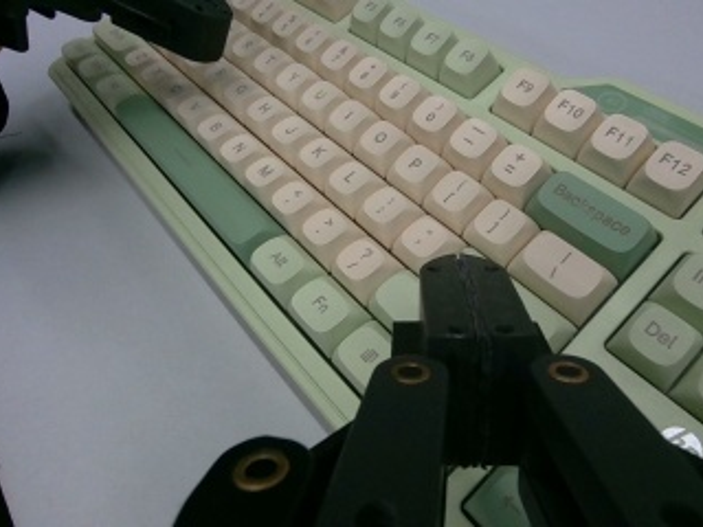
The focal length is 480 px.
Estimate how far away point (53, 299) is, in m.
0.198
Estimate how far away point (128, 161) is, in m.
0.204
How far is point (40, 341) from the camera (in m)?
0.188
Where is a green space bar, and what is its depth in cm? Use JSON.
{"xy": [244, 225], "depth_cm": 16.7}
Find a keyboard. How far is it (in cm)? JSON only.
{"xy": [370, 148], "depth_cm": 17.4}
